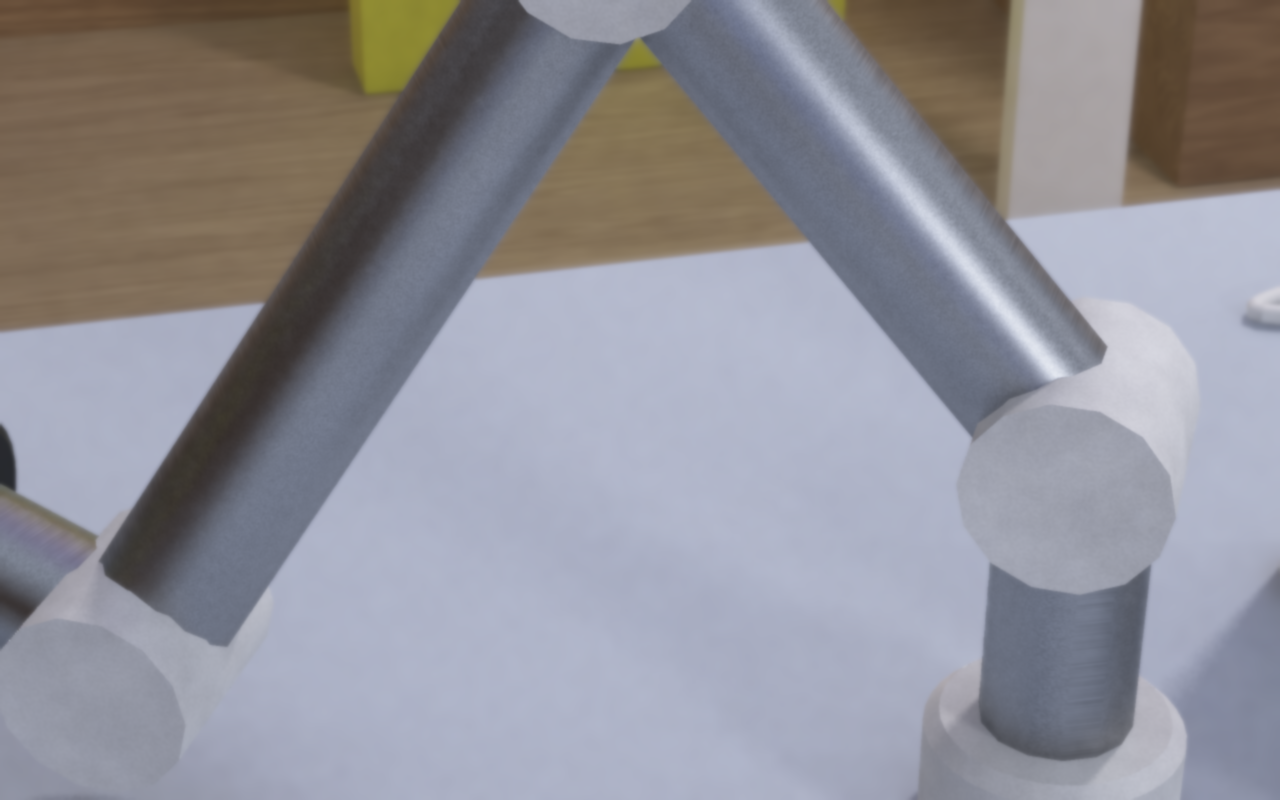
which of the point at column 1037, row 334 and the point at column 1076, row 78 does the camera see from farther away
point at column 1076, row 78
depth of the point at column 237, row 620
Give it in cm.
68.8
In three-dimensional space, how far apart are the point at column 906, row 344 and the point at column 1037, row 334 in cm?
3.1
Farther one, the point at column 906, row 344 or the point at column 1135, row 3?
point at column 1135, row 3
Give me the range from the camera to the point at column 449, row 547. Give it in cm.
84.2
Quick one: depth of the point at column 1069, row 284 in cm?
99.7
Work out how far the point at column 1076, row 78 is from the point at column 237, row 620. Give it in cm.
207.2
